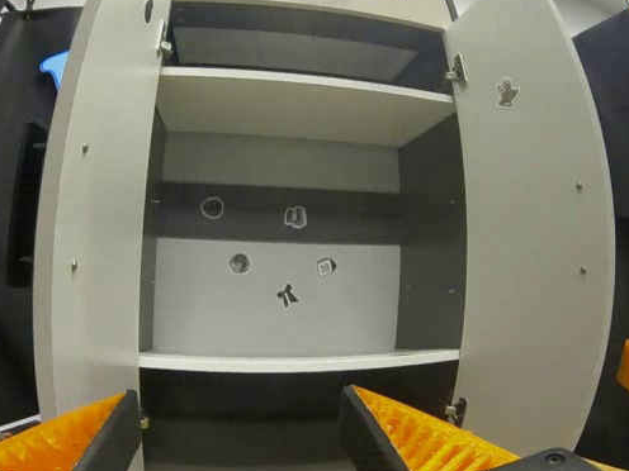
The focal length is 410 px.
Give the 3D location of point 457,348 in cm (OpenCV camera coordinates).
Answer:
(21.0, 18.5, 54.2)

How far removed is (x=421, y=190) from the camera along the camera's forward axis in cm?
71.4

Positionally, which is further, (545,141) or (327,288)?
(327,288)

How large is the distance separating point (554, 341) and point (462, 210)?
280mm

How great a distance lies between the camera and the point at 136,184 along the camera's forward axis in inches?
16.77

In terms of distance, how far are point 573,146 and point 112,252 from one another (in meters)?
0.463

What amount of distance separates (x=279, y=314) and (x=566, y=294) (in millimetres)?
534

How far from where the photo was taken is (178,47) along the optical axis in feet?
2.177

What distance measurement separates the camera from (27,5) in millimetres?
840

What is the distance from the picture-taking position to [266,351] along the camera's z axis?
75.6 cm

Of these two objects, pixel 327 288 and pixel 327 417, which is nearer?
pixel 327 417

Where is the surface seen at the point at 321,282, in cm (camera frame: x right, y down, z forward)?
(1.5, 10.4, 77.7)

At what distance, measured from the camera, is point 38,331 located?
0.663 ft

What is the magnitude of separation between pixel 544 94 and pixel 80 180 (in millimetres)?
460

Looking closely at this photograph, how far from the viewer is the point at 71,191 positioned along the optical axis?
0.237 metres

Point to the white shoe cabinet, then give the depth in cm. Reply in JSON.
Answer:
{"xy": [294, 108], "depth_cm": 63.1}

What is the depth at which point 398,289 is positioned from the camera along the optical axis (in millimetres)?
806

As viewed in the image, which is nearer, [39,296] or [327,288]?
[39,296]
